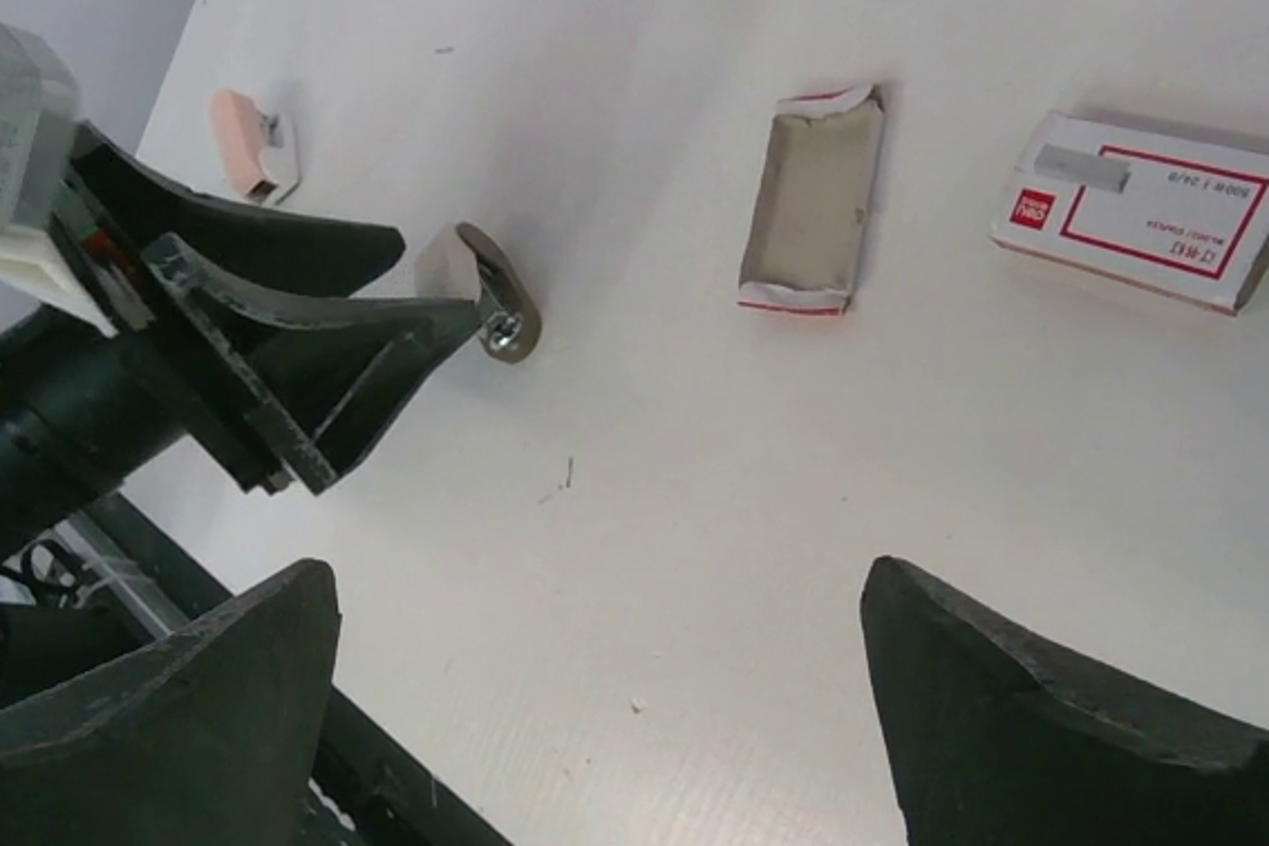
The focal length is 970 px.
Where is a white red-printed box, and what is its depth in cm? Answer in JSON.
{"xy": [1138, 207], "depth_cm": 25.3}
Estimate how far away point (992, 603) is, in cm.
26.9
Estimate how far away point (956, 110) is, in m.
0.31
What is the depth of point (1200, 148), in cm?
24.6
